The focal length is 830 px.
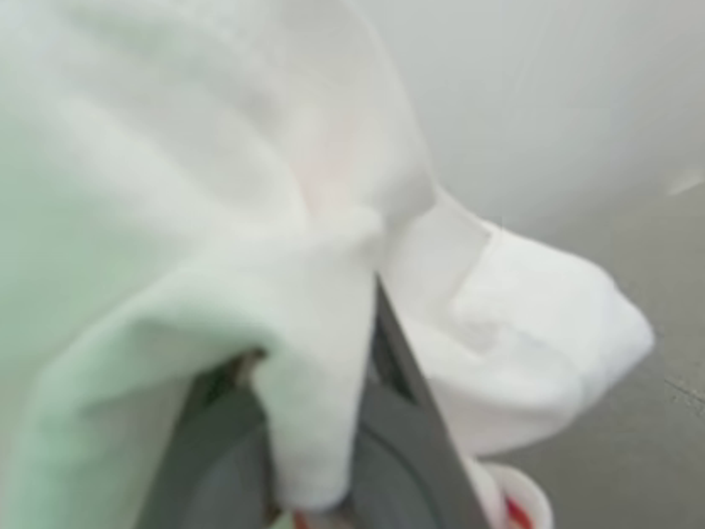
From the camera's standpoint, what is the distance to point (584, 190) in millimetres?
992

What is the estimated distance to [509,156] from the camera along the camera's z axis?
0.887 m

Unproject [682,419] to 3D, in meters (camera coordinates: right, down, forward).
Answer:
(0.200, 0.094, 0.523)

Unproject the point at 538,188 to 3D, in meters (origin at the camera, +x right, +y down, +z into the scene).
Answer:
(0.208, -0.087, 0.941)

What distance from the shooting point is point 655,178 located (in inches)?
42.02

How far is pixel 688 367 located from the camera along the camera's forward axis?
53.5 cm

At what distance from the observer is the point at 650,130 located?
1.025 meters

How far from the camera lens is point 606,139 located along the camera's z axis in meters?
0.979

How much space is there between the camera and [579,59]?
0.895m

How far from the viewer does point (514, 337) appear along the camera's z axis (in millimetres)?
117

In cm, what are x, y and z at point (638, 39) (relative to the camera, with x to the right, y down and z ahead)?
(32.3, -25.5, 94.1)

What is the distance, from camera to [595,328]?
0.396 ft
